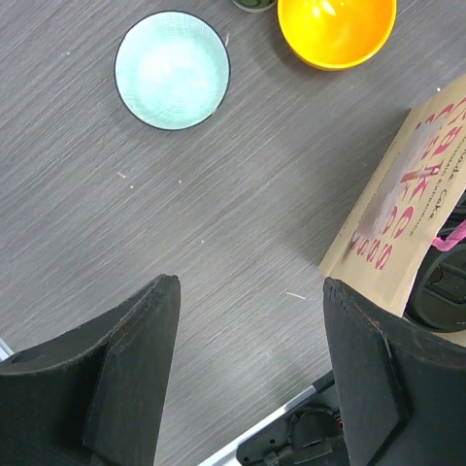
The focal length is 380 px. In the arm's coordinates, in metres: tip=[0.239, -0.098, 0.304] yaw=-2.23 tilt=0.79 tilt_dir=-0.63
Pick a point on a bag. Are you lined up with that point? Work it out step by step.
Bag: pixel (378, 251)
Going straight down, the gripper lands at: (260, 229)
Offset right in the picture ≈ 0.070 m
Offset up in the picture ≈ 0.004 m
Picture right, in the arm's axes = (cos(yaw), sin(yaw)) = (cos(-2.23), sin(-2.23)) = (-0.612, -0.790)
Picture up, in the arm's axes = (-sin(yaw), cos(yaw)) = (0.790, -0.612)
Move = offset right × picture right + offset up × picture up = 0.070 × (-0.612, -0.790) + 0.004 × (0.790, -0.612) = (-0.040, -0.058) m
New position = tip + move = (0.239, -0.098) + (-0.040, -0.058) = (0.199, -0.156) m
Length of the move = √((-0.040)² + (-0.058)²) = 0.070 m
Lined up (within 0.02 m)? 0.070 ≥ 0.02, so no
